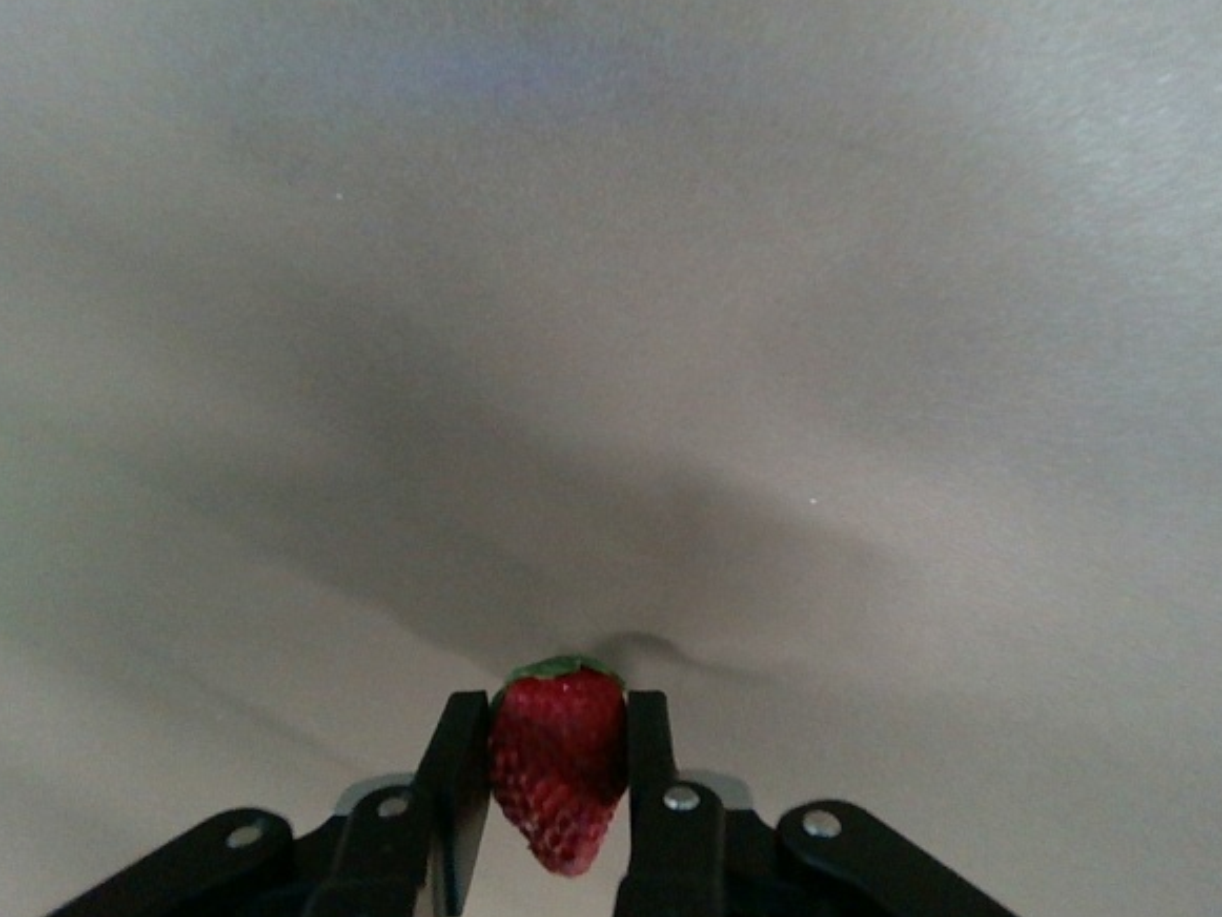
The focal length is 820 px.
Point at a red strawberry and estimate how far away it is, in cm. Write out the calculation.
Pixel: (556, 737)
Endpoints: (558, 657), (558, 873)
Span in pixels = 873 - 657 = 216 px
Real span: about 3.8 cm
Distance = focal length * real span / span in pixels = 820 * 3.8 / 216 = 14.4 cm
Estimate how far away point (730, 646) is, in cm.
16.9
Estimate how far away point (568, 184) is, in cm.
14.2
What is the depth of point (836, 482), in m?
0.149
